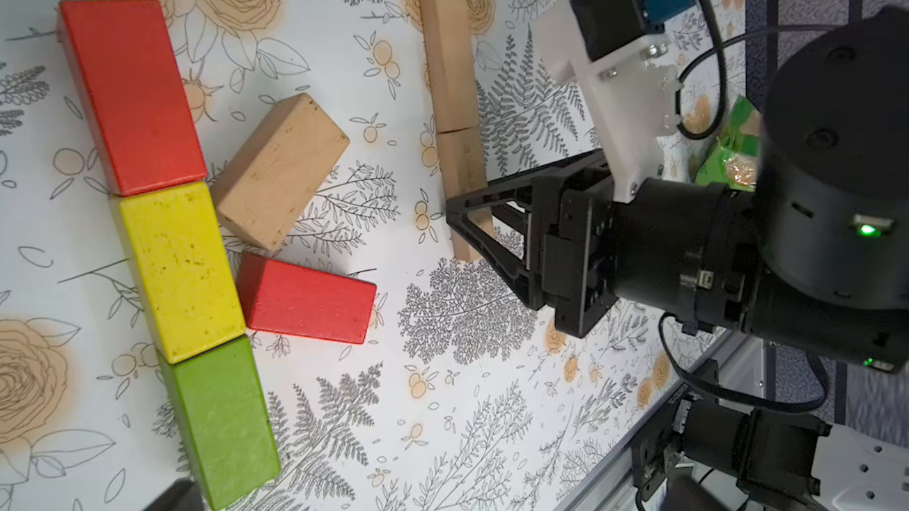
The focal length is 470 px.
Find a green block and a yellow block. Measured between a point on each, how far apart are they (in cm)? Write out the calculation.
Green block: at (224, 420), depth ≈ 18.6 cm
Yellow block: at (182, 269), depth ≈ 17.2 cm
Difference in the image plane ≈ 5.8 cm
Depth difference = 18.6 - 17.2 = 1.4 cm
Total distance = sqrt(difference in the image plane^2 + depth difference^2) = sqrt(5.8^2 + 1.4^2) = 6.0 cm
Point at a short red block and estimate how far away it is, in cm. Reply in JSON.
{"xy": [308, 297], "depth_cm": 20.6}
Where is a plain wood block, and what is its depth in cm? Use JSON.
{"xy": [282, 171], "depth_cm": 19.4}
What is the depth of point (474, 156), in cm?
28.6
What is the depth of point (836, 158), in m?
0.127
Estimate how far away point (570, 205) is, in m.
0.212
